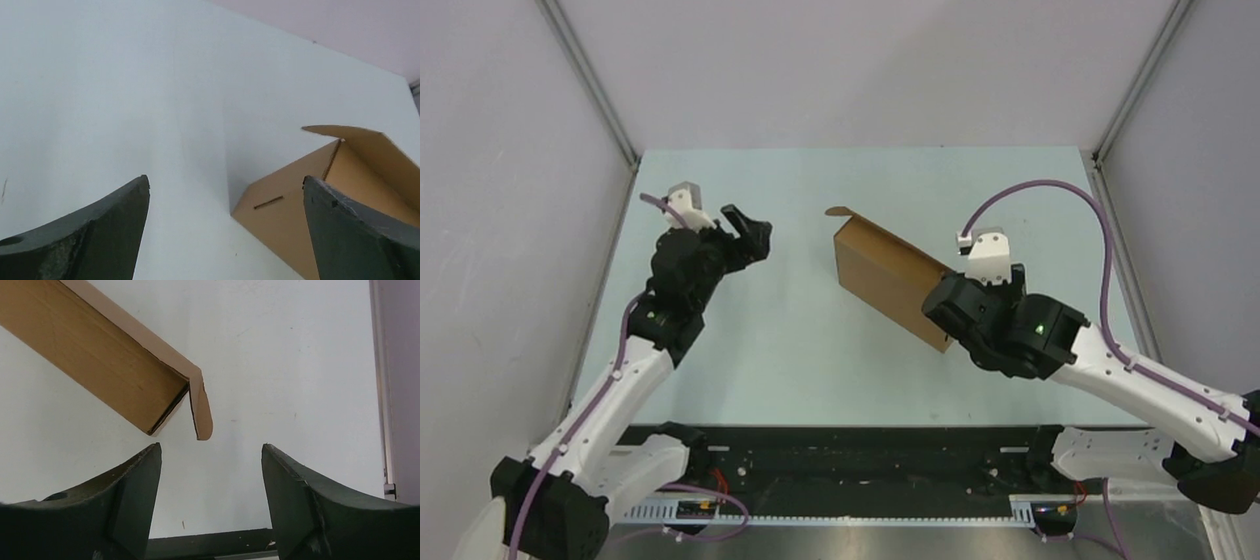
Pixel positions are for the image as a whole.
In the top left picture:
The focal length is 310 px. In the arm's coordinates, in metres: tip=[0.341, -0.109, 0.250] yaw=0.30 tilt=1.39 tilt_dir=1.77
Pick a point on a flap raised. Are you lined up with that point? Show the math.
Flap raised: at (343, 133)
Going straight down, the gripper lands at: (125, 253)
Offset right in the picture ≈ 0.139 m
Offset up in the picture ≈ 0.086 m
Picture right, in the arm's axes = (cos(yaw), sin(yaw)) = (cos(0.30), sin(0.30)) = (0.955, 0.296)
Picture up, in the arm's axes = (-sin(yaw), cos(yaw)) = (-0.296, 0.955)
Move = offset right × picture right + offset up × picture up = 0.139 × (0.955, 0.296) + 0.086 × (-0.296, 0.955) = (0.107, 0.123) m
Goal = tip + move = (0.341, -0.109) + (0.107, 0.123) = (0.448, 0.014) m
Length of the move = √(0.107² + 0.123²) = 0.163 m
Lined up (within 0.02 m)? 0.163 ≥ 0.02, so no
